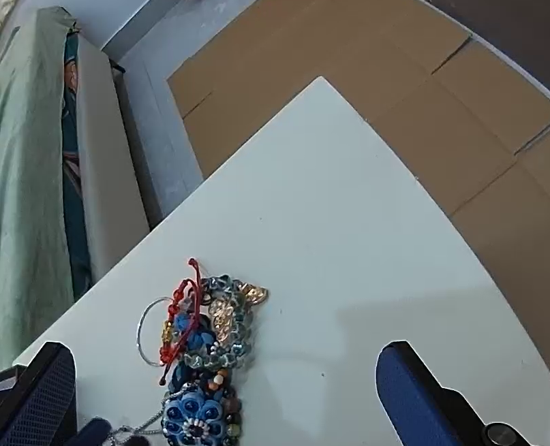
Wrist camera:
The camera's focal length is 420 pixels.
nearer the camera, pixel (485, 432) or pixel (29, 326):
Pixel (485, 432).
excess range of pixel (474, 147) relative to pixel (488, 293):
49 centimetres.
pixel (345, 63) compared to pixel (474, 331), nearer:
Pixel (474, 331).
